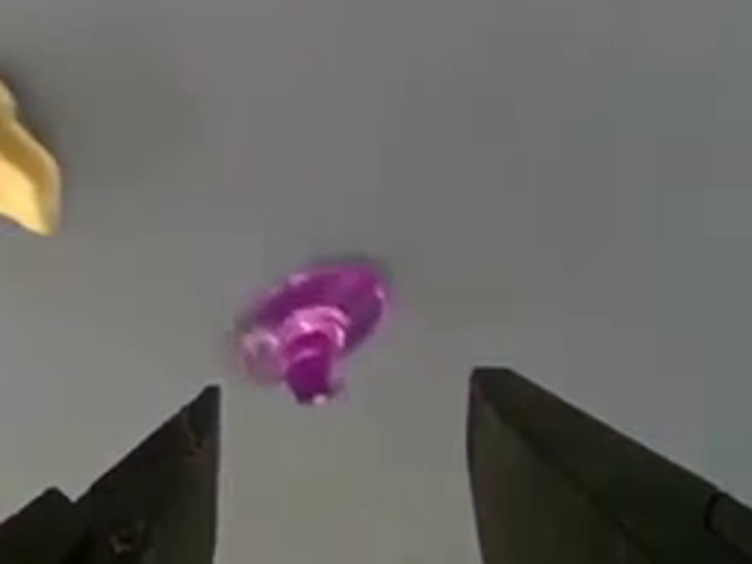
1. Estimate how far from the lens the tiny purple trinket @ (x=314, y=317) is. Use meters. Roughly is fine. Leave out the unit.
0.14
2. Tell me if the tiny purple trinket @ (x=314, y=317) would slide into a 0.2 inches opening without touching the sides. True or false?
False.
